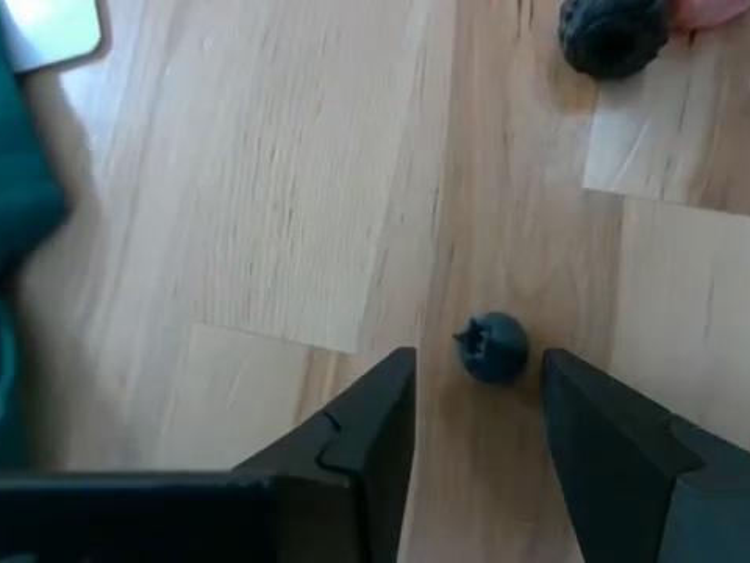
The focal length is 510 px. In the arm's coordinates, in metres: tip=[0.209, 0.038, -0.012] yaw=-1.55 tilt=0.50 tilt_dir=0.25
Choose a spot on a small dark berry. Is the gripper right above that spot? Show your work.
Small dark berry: at (489, 344)
Where the gripper would land: (489, 374)
Error right in the picture ≈ 0.000 m
Error up in the picture ≈ 0.006 m
Picture right, in the arm's axes = (cos(yaw), sin(yaw)) = (cos(-1.55), sin(-1.55)) = (0.021, -1.000)
Picture up, in the arm's axes = (-sin(yaw), cos(yaw)) = (1.000, 0.021)
Move = error right × picture right + error up × picture up = 0.000 × (0.021, -1.000) + 0.006 × (1.000, 0.021) = (0.006, 0.000) m
Goal = tip + move = (0.209, 0.038) + (0.006, 0.000) = (0.215, 0.038) m
Distance to move = √(0.006² + 0.000²) = 0.006 m
Lined up (within 0.02 m)? 0.006 < 0.02, so yes
